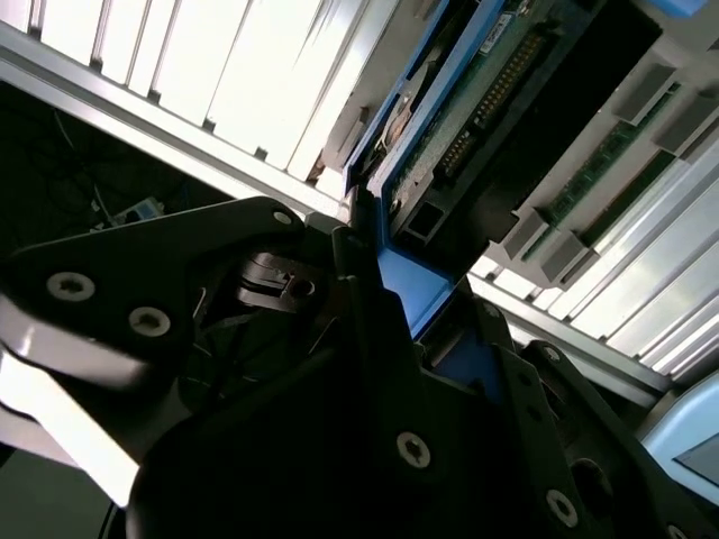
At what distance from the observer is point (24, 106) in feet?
3.684

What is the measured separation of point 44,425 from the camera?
69mm

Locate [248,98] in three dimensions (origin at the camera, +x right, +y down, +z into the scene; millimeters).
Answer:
(-73, -113, 296)

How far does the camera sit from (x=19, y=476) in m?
1.556

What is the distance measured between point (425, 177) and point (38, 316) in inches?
3.78

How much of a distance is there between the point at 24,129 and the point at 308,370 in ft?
4.684

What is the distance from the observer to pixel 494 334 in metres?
0.116

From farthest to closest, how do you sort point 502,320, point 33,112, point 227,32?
point 33,112 → point 227,32 → point 502,320

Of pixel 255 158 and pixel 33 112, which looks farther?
pixel 33 112

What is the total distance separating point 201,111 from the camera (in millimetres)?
301

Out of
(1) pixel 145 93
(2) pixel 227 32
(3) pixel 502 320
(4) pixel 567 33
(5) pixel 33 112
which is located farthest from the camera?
(5) pixel 33 112

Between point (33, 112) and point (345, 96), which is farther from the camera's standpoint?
point (33, 112)

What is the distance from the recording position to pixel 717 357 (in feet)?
1.238

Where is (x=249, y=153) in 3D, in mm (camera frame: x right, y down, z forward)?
(-77, -81, 315)

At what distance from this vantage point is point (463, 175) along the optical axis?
0.117 meters

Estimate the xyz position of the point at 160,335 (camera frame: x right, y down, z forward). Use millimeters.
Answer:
(-30, 10, 67)

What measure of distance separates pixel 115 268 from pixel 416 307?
0.083 meters

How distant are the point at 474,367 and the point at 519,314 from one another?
28.4 cm

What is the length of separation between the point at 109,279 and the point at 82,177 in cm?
136.3

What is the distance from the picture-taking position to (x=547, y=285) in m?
0.347

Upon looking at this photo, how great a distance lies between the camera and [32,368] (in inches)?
2.54

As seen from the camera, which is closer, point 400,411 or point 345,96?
point 400,411

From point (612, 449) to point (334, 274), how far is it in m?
0.075
